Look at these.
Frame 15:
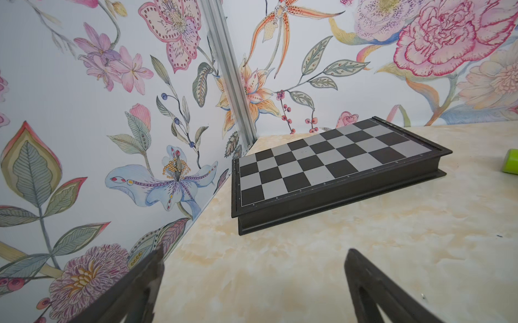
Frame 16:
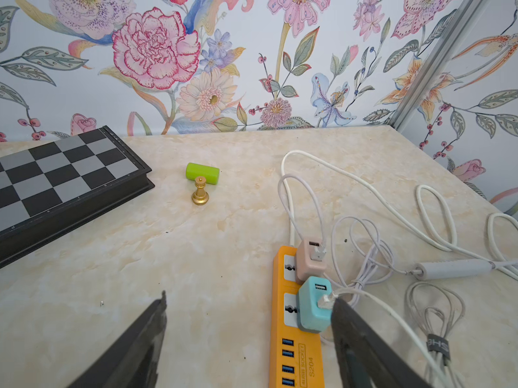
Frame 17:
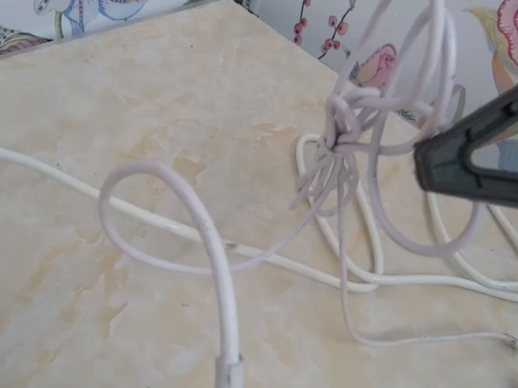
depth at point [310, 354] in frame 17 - 302mm.
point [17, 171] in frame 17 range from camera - 329mm.
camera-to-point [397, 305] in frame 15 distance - 65mm.
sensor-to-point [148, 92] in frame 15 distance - 325mm.
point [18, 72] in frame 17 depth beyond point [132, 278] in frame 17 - 106mm.
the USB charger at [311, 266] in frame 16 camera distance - 251mm.
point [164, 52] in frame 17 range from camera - 499mm.
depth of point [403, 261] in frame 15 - 199mm.
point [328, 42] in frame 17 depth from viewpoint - 659mm.
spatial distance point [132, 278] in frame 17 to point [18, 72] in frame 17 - 247mm.
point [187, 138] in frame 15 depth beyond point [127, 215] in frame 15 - 105mm.
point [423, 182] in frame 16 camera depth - 552mm.
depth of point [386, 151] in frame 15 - 291mm.
